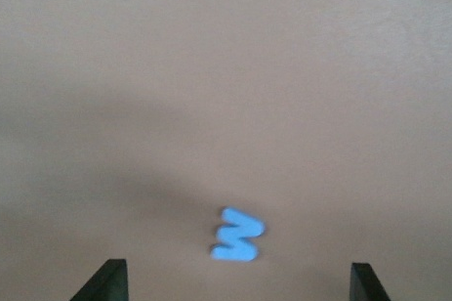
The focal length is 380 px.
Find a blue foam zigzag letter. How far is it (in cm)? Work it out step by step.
Pixel: (237, 248)
Edges: (232, 259), (245, 214)
Span in pixels = √((245 − 232)² + (259 − 214)²) = 47 px
Real span ≈ 3.5 cm
Depth = focal length × real span ÷ span in pixels = 380 × 3.5 ÷ 47 = 28.3 cm
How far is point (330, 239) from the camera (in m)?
0.281
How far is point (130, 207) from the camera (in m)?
0.275
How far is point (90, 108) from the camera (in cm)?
26.2
